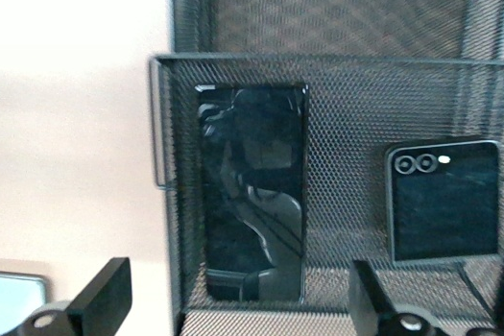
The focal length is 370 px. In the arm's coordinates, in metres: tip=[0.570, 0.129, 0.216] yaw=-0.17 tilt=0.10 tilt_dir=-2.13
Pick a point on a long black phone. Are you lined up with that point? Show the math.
Long black phone: pixel (253, 191)
Going straight down, the gripper lands at: (255, 197)
Gap right in the picture: about -0.002 m
Gap up in the picture: about 0.004 m
Picture right, in the arm's axes = (cos(yaw), sin(yaw)) = (cos(-0.17), sin(-0.17)) = (0.986, -0.169)
Picture up, in the arm's axes = (-sin(yaw), cos(yaw)) = (0.169, 0.986)
Move = gap right * picture right + gap up * picture up = -0.002 * (0.986, -0.169) + 0.004 * (0.169, 0.986) = (-0.001, 0.004) m
New position = tip + move = (0.570, 0.129) + (-0.001, 0.004) = (0.569, 0.133) m
Distance to move = sqrt((-0.001)^2 + 0.004^2) = 0.004 m
Lined up (within 0.02 m)? 0.004 < 0.02, so yes
